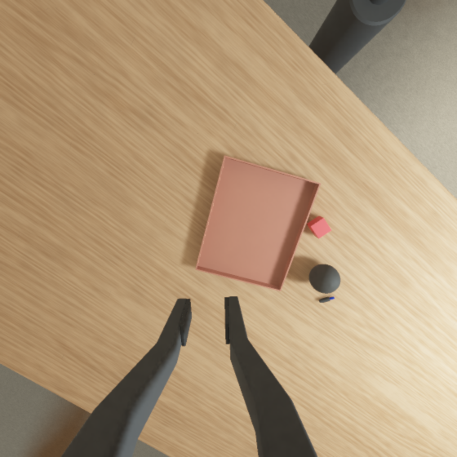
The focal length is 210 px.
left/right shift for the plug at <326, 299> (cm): right: 22.5
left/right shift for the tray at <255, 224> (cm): right: 7.2
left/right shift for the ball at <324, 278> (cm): right: 19.4
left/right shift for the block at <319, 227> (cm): right: 18.9
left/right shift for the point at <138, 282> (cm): left: 17.4
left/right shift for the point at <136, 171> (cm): left: 15.3
